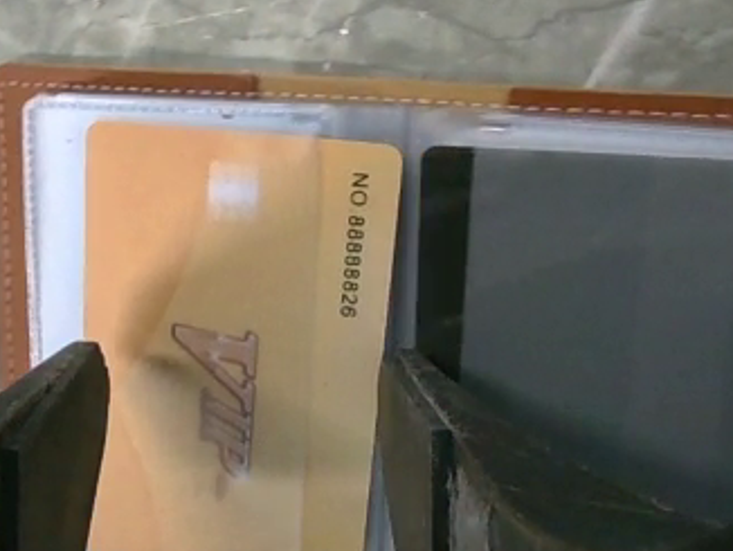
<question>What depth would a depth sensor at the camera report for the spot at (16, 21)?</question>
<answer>About 168 mm</answer>
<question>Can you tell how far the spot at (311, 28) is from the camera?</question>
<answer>About 153 mm</answer>
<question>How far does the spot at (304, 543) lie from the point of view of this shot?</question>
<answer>About 162 mm</answer>
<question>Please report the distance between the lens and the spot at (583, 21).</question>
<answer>About 142 mm</answer>
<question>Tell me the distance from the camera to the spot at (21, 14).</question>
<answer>About 167 mm</answer>
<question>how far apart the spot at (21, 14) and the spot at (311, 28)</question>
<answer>About 60 mm</answer>
